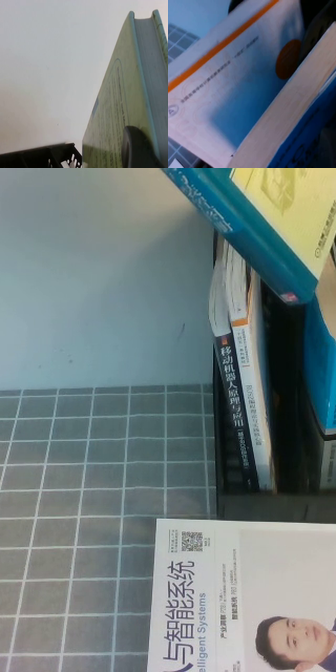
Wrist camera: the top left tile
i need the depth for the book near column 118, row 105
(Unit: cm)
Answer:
~15.9 centimetres
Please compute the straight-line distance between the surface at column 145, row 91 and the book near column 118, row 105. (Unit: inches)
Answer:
~1.9 inches
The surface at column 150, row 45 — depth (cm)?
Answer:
~13.1 centimetres
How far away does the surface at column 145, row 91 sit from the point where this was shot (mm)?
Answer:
~114 millimetres
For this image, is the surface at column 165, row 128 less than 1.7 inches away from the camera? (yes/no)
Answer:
no
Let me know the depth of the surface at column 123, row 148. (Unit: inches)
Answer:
~4.3 inches
